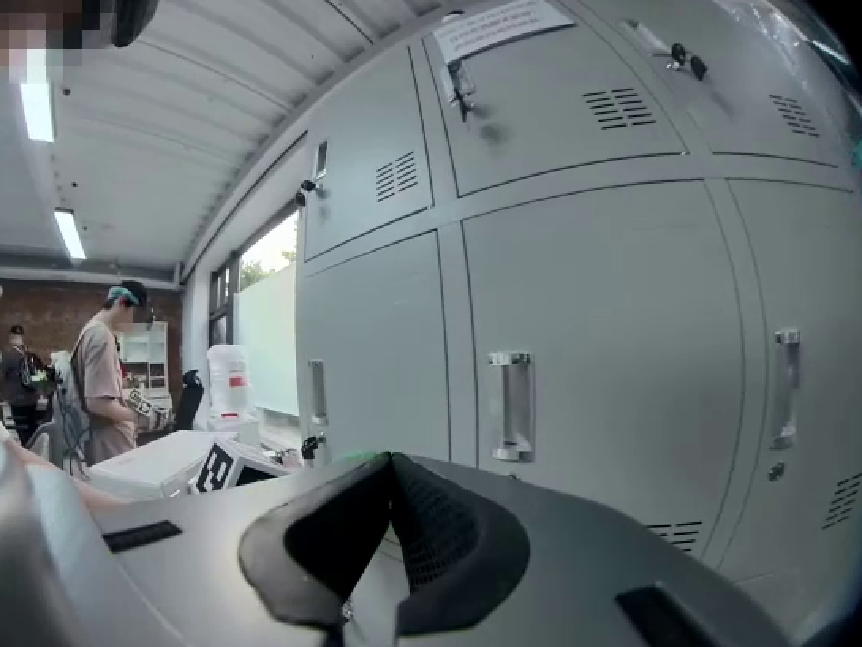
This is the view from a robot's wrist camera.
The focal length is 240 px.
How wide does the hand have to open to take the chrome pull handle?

39 mm

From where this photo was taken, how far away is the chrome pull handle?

219 mm

